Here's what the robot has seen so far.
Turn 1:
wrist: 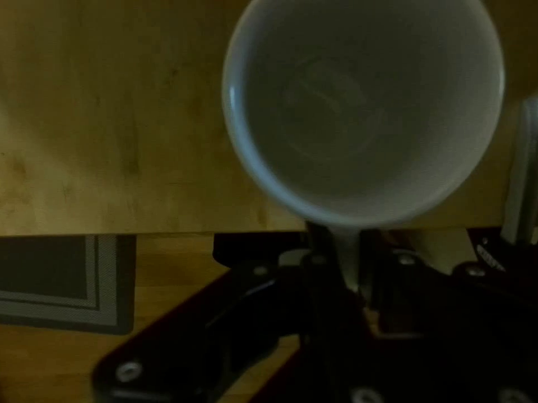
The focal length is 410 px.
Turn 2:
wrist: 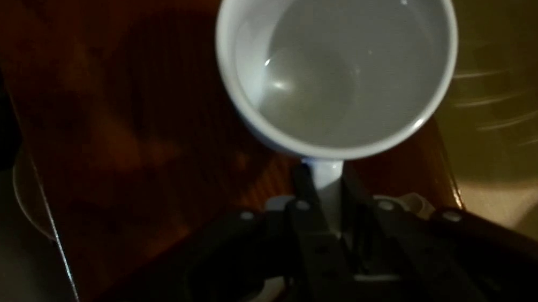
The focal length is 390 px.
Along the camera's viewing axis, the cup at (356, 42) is 17 cm out.
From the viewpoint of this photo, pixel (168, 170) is 27 cm away.
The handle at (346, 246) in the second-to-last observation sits 16 cm from the camera.
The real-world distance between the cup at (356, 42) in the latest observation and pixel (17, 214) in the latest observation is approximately 118 cm.
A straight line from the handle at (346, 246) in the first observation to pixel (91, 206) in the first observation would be 20 cm long.
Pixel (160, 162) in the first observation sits 28 cm from the camera.
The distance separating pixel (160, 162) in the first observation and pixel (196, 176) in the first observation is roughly 3 cm.
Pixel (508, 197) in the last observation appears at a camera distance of 38 cm.
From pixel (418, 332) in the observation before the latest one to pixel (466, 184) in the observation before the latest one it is 22 cm.
